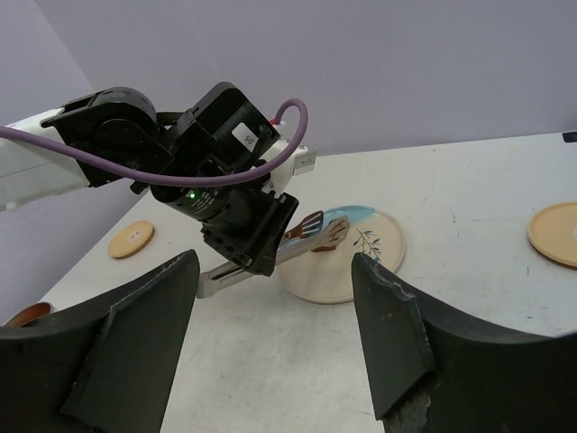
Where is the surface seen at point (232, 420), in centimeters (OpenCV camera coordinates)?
(-6.7, 23.6, 41.6)

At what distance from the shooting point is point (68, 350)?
0.064 metres

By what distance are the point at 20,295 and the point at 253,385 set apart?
666 mm

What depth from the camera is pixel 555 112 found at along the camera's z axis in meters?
0.611

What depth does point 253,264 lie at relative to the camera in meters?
0.397

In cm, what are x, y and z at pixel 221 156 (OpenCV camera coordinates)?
(-6.0, -5.8, 31.3)

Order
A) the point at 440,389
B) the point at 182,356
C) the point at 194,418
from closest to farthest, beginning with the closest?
the point at 440,389 < the point at 194,418 < the point at 182,356

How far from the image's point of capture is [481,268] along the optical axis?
0.465 m

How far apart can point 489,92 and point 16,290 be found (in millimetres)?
1060

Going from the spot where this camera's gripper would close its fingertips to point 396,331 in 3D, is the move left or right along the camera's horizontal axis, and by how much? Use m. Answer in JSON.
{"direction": "right", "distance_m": 0.034}

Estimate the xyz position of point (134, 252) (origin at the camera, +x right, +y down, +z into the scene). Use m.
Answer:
(-0.346, 0.068, 0.791)

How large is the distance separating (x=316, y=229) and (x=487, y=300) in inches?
9.53

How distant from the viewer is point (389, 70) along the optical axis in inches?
26.32

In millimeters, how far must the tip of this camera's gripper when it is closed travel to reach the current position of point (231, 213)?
216

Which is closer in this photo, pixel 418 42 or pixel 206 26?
pixel 418 42

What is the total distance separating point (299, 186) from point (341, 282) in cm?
31.4

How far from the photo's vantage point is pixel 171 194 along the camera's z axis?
1.016ft

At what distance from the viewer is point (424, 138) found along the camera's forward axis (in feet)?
2.402

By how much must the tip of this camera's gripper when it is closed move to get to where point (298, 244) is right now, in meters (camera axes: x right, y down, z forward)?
(0.021, 0.017, 0.373)

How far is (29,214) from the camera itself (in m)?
0.809

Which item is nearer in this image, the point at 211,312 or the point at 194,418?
the point at 194,418

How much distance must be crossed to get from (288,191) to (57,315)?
0.697 m

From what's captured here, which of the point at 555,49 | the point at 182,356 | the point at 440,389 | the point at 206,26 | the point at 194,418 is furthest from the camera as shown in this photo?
the point at 206,26

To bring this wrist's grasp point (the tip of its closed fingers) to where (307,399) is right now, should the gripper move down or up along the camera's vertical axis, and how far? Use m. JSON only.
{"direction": "down", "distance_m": 0.188}

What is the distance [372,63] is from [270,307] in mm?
489

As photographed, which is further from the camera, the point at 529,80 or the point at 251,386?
the point at 529,80

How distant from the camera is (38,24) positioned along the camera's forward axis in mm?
830
